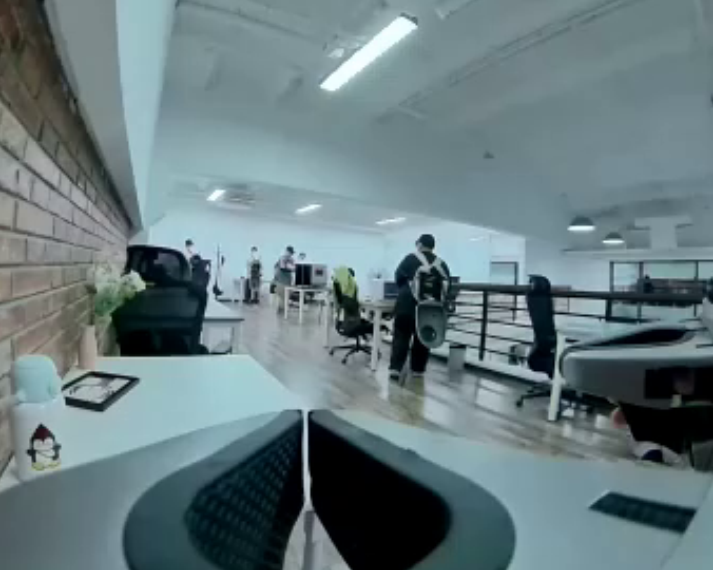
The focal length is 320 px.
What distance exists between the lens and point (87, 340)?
702 mm

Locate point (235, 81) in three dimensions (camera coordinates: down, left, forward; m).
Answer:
(-2.068, 1.171, 2.679)

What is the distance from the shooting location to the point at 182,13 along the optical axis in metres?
1.60

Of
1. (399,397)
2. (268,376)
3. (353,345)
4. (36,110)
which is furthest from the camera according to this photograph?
(353,345)

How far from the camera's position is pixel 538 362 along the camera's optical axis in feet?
8.59

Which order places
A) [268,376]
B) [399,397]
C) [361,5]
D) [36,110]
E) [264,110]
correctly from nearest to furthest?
1. [36,110]
2. [268,376]
3. [361,5]
4. [399,397]
5. [264,110]

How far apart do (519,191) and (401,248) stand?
205.7 centimetres

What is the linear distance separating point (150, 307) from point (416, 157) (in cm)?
383.6

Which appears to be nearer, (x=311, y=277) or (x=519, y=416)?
(x=519, y=416)

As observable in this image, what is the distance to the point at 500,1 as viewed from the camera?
1809 mm

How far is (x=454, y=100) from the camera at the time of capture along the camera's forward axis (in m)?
3.34

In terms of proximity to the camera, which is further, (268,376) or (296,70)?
(296,70)

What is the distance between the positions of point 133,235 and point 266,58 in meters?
2.10

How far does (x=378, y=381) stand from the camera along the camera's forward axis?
3125mm

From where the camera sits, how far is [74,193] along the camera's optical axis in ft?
2.10

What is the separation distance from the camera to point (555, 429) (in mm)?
2113

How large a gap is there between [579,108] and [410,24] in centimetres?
273.0

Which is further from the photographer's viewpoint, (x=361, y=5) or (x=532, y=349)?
(x=532, y=349)

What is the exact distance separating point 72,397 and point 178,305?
2.490 ft

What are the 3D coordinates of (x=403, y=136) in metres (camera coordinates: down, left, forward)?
(-1.970, -0.678, 4.021)

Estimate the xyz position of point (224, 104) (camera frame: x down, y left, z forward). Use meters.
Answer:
(-1.925, 1.354, 2.866)

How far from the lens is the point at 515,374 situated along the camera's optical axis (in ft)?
10.47

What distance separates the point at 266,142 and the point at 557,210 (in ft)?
14.95
